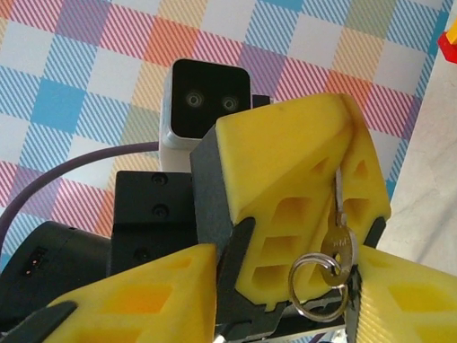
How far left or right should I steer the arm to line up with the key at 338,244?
Just about 15 mm to the right.
